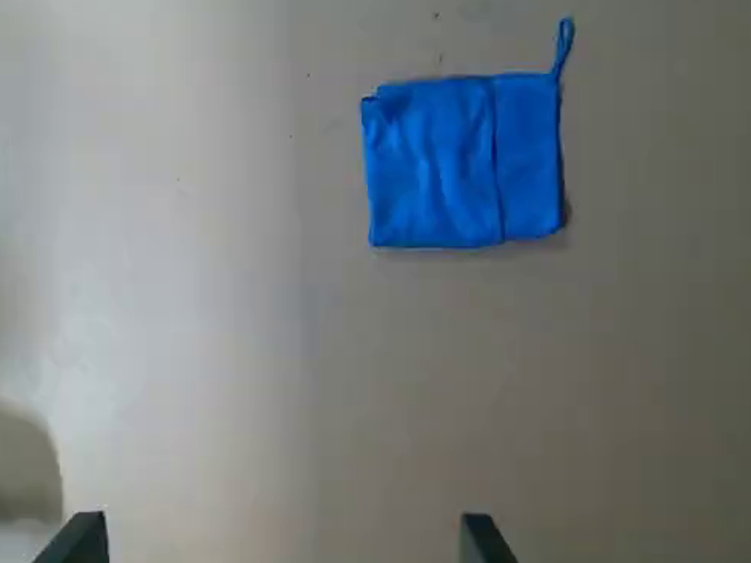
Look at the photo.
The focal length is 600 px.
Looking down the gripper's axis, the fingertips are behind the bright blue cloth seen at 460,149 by 0.391 m.
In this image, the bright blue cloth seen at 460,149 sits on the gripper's right.
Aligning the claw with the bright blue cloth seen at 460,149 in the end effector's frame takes 0.131 m to the right and 0.152 m up.
